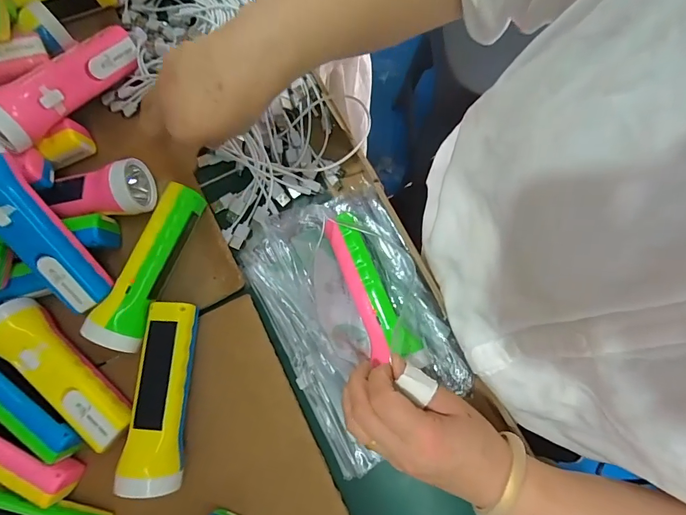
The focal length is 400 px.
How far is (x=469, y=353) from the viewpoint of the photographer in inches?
13.54

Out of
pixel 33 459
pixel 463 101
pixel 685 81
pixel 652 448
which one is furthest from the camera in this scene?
pixel 463 101

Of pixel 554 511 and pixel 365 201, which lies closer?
pixel 554 511

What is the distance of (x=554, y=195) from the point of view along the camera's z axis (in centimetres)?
23.6

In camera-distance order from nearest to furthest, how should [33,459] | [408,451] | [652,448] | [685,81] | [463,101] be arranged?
[685,81] → [652,448] → [408,451] → [33,459] → [463,101]

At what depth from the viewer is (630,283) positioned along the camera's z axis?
0.212m

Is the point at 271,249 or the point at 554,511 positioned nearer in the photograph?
the point at 554,511

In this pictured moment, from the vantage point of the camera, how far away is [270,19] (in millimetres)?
266

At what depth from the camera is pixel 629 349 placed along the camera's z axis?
223 mm

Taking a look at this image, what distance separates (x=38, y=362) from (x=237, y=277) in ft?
0.629

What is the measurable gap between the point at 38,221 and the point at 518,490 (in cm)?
44.6

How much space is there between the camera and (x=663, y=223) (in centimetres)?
19.4

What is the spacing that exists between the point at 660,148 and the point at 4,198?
1.488ft

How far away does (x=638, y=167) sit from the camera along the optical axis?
195mm

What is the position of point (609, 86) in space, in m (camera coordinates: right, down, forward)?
(0.134, -0.086, 0.200)

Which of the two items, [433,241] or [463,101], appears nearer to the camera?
[433,241]

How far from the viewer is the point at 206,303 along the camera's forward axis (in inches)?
15.79

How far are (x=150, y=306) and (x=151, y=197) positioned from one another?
0.116 meters

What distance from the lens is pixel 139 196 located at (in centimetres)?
40.5

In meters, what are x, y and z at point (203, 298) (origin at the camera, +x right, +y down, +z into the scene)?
(-0.140, 0.042, 0.402)

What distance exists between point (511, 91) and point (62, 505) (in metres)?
0.512

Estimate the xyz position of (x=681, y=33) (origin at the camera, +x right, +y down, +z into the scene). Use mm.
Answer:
(142, -94, 167)

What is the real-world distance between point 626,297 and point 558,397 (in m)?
0.134
